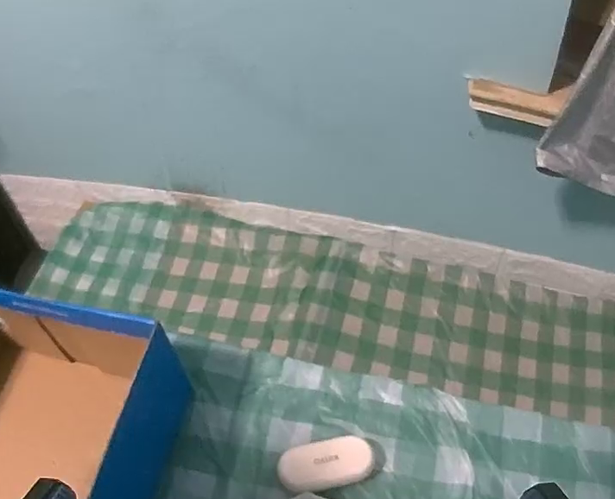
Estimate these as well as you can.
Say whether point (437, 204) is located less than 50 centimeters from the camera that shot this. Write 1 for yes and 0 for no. 0
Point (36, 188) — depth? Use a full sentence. Point (36, 188) has a depth from the camera of 111.5 centimeters.
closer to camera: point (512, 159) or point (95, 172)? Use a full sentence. From the camera's viewpoint, the closer of point (512, 159) and point (95, 172) is point (512, 159).
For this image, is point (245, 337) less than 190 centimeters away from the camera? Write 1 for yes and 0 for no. 1
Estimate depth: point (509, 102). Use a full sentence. From the viewpoint of this photo, point (509, 102) is 63.3 centimeters away.
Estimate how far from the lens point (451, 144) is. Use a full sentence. In this image, the depth of point (451, 144) is roughly 75.1 centimeters.
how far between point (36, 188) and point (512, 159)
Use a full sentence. The Euclidean distance from point (36, 188) to point (512, 159) measures 99.2 centimeters.
